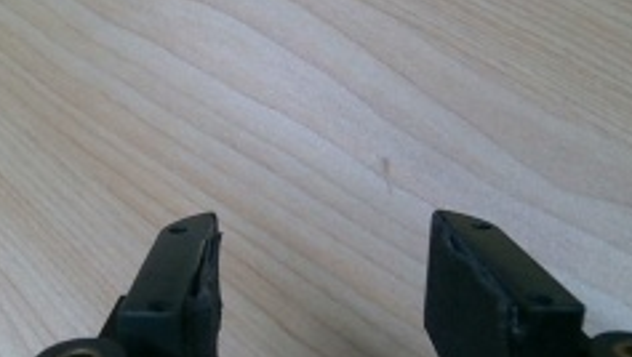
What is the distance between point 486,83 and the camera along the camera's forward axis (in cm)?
15.6

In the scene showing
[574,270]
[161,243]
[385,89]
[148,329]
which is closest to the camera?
[148,329]

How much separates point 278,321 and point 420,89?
2.80 inches

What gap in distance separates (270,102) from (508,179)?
0.064 meters

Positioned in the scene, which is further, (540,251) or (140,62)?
(140,62)

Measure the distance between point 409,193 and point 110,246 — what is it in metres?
0.076

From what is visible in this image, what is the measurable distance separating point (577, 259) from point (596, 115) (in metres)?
0.038

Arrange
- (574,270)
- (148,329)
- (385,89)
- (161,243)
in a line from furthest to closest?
(385,89)
(574,270)
(161,243)
(148,329)

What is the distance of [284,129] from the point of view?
15.5 cm

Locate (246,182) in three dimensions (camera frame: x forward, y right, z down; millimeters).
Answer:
(149, -18, 1)

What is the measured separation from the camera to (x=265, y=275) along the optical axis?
139 mm

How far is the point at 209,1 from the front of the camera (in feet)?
0.572

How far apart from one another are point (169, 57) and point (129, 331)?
0.373ft

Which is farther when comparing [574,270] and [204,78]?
[204,78]

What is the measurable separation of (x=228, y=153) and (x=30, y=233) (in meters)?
0.056

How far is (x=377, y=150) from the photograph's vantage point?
0.151m

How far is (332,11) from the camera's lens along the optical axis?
16.9 cm

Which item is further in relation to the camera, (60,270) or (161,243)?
(60,270)

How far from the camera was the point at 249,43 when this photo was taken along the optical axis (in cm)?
16.7

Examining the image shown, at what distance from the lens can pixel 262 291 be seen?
137 mm

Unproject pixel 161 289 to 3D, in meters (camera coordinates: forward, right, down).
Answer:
(0.074, -0.020, 0.015)

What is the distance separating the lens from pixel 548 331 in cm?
7.0

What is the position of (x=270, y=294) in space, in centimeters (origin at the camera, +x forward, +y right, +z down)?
(13.7, -1.1, 2.8)
